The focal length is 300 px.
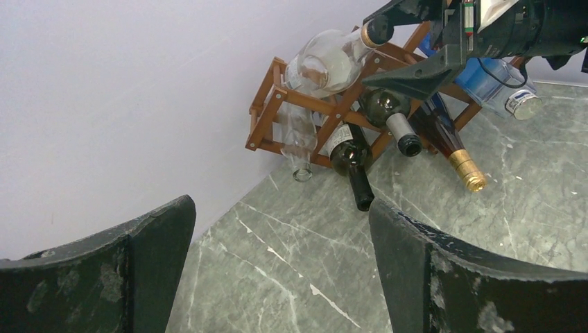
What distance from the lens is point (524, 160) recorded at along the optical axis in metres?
0.486

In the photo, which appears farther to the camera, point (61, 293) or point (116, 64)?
point (116, 64)

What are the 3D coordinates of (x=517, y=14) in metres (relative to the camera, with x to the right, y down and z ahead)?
(0.206, -0.141, 0.272)

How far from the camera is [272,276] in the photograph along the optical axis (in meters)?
0.504

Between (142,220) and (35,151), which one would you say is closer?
(142,220)

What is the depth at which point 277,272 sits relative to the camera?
50.7cm

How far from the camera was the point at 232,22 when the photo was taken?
1.788 feet

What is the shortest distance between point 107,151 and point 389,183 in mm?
491

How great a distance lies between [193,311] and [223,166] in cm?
27.6

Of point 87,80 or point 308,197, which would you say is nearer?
point 87,80

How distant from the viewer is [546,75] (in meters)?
0.623

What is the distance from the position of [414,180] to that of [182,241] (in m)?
0.489

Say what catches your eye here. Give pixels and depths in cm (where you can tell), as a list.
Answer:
- dark labelled wine bottle [350, 156]: 50.2 cm
- clear glass bottle [326, 62]
- gold-foiled bottle [454, 149]: 45.8 cm
- wine rack [263, 114]: 48.3 cm

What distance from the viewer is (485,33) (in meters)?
0.278

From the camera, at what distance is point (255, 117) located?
0.585 meters

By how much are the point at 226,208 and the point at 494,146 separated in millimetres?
538

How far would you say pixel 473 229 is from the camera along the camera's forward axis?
1.436ft

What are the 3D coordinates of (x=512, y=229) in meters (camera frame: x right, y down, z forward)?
(0.309, 0.086, 0.417)
